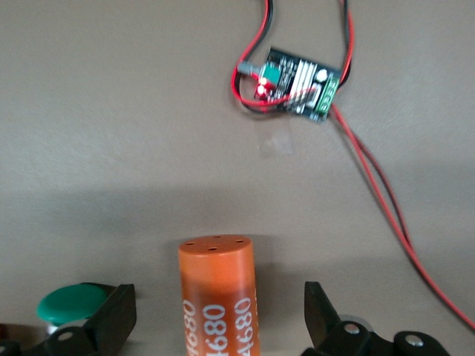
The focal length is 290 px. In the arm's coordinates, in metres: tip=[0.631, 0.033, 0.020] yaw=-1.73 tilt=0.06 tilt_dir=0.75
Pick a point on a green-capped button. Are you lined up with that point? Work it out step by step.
Green-capped button: pixel (71, 303)
Where the gripper would land: (221, 289)
Gap right in the picture: about -0.096 m
Gap up in the picture: about -0.014 m
Picture right, in the arm's axes = (cos(yaw), sin(yaw)) = (cos(-1.73), sin(-1.73)) = (-0.159, -0.987)
Picture up, in the arm's axes = (-sin(yaw), cos(yaw)) = (0.987, -0.159)
Move = gap right * picture right + gap up * picture up = -0.096 * (-0.159, -0.987) + (-0.014) * (0.987, -0.159) = (0.001, 0.097) m
Target = tip + move = (0.631, 0.033) + (0.001, 0.097) = (0.632, 0.130) m
Distance to move = sqrt(0.001^2 + 0.097^2) = 0.097 m
Lined up (within 0.02 m)? 0.097 >= 0.02, so no
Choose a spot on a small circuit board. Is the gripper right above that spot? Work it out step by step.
Small circuit board: pixel (310, 81)
Where the gripper would land: (221, 289)
Gap right in the picture: about 0.055 m
Gap up in the picture: about 0.122 m
Picture right, in the arm's axes = (cos(yaw), sin(yaw)) = (cos(-1.73), sin(-1.73)) = (-0.159, -0.987)
Picture up, in the arm's axes = (-sin(yaw), cos(yaw)) = (0.987, -0.159)
Move = gap right * picture right + gap up * picture up = 0.055 * (-0.159, -0.987) + 0.122 * (0.987, -0.159) = (0.112, -0.074) m
Target = tip + move = (0.631, 0.033) + (0.112, -0.074) = (0.743, -0.041) m
Distance to move = sqrt(0.112^2 + (-0.074)^2) = 0.134 m
Lined up (within 0.02 m)? 0.134 >= 0.02, so no
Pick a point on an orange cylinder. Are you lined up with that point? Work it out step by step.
Orange cylinder: pixel (217, 263)
Where the gripper would land: (221, 289)
Gap right in the picture: about 0.000 m
Gap up in the picture: about 0.020 m
Picture right, in the arm's axes = (cos(yaw), sin(yaw)) = (cos(-1.73), sin(-1.73)) = (-0.159, -0.987)
Picture up, in the arm's axes = (-sin(yaw), cos(yaw)) = (0.987, -0.159)
Move = gap right * picture right + gap up * picture up = 0.000 * (-0.159, -0.987) + 0.020 * (0.987, -0.159) = (0.020, -0.003) m
Target = tip + move = (0.631, 0.033) + (0.020, -0.003) = (0.651, 0.030) m
Distance to move = sqrt(0.020^2 + (-0.003)^2) = 0.02022 m
Lined up (within 0.02 m)? 0.02022 >= 0.02, so no
